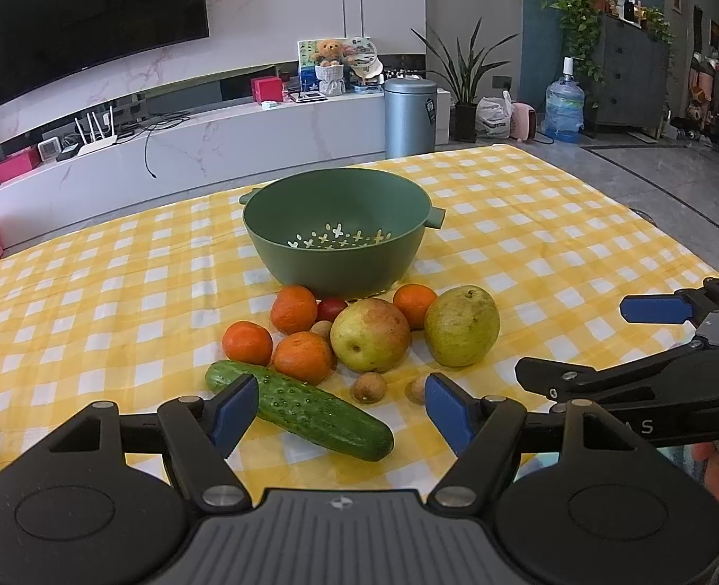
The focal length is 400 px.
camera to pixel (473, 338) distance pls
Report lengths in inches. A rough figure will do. 12 inches
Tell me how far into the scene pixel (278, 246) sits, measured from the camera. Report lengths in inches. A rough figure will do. 13 inches
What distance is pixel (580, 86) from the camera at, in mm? 2243 millimeters
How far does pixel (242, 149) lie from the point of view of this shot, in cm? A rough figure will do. 167 centimeters
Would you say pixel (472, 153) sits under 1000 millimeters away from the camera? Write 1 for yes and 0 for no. 1
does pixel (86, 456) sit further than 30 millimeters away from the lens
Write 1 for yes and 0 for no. 1
